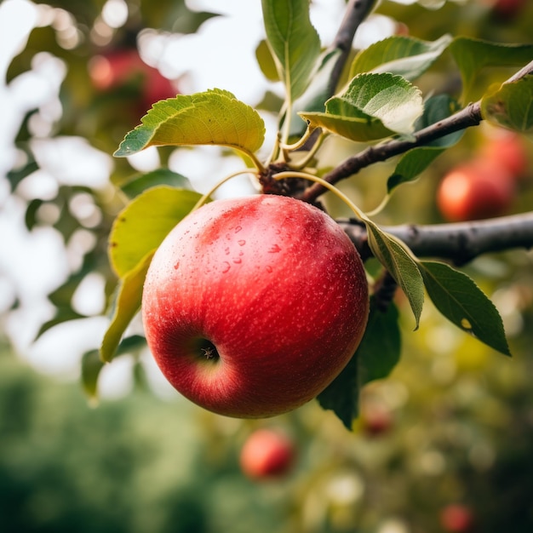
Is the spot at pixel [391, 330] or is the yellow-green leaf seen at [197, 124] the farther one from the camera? The spot at pixel [391, 330]
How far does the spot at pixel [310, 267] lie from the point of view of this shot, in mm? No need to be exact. 291 millimeters
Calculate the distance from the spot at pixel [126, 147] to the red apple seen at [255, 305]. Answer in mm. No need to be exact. 68 millimeters
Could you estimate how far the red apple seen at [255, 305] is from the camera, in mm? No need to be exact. 286 millimeters
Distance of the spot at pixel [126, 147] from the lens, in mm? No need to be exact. 274 millimeters
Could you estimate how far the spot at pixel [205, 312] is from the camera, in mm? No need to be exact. 289 millimeters
